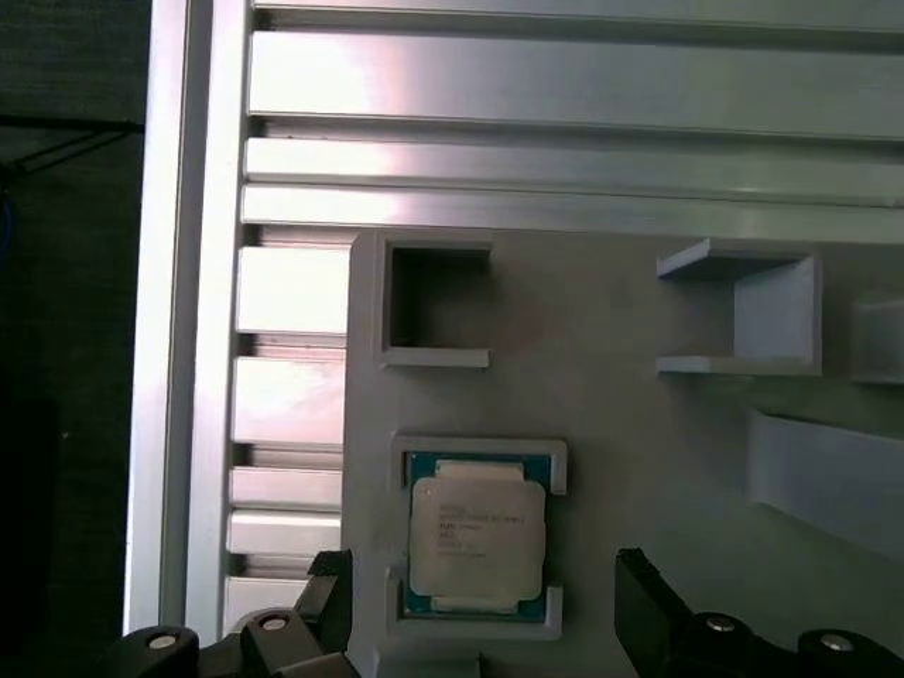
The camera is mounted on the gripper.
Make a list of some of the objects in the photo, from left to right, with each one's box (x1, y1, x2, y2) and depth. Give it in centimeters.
- gray plastic fixture plate: [342, 230, 904, 677]; 19.6 cm
- silver computer processor: [410, 462, 545, 613]; 17.9 cm

